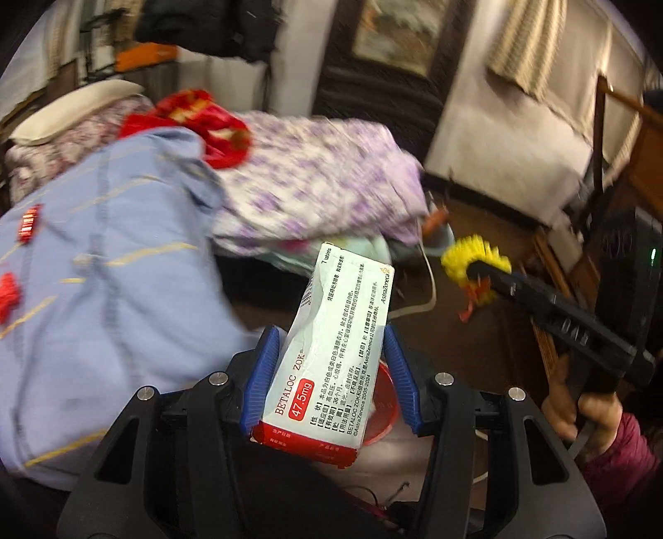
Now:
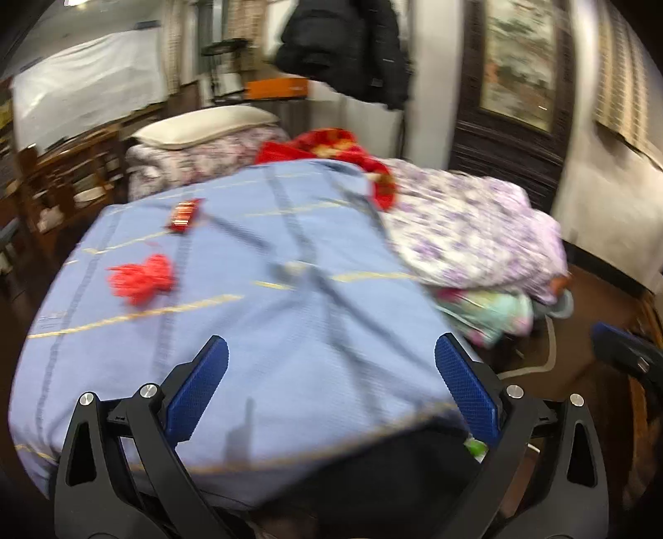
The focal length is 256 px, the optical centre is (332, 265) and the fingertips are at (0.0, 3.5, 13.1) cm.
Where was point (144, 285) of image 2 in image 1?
[2, 305]
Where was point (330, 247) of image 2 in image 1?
[120, 230]
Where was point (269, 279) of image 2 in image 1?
[73, 274]
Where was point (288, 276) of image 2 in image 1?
[79, 270]
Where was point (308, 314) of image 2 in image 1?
[93, 302]
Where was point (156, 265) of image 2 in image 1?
[6, 284]
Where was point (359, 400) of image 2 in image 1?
[126, 382]
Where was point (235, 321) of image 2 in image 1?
[51, 321]
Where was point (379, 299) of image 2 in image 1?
[151, 277]
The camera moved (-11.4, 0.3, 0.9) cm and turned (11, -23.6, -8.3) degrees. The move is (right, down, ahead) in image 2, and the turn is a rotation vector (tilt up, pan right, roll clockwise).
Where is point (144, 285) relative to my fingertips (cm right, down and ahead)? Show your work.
Same point in image 1: (2, 305)
Lens distortion: too large to triangulate
Estimated depth ≈ 19.0 cm
Right of the camera ≈ -17.4 cm
Down from the camera ≈ 1.9 cm
From the fingertips = (right, down, depth) - fingertips = (-17.4, 1.9, 19.0) - (0.0, 3.5, 13.1) = (-17.4, -1.6, 5.9) cm
Is that point where the fingertips would close? no
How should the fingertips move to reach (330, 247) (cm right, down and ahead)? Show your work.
Same point in image 1: (120, 230)
Lens distortion: too large to triangulate
Estimated depth ≈ 25.6 cm
Right of the camera = (x - centre x) · depth / focal length = (330 - 332) · 25.6 / 256 = -0.2 cm
Down from the camera = (y - centre y) · depth / focal length = (247 - 265) · 25.6 / 256 = -1.8 cm
From the fingertips = (right, down, depth) - fingertips = (-0.2, -1.8, 25.6) - (0.0, 3.5, 13.1) = (-0.2, -5.3, 12.5) cm
Is that point where the fingertips would close? no
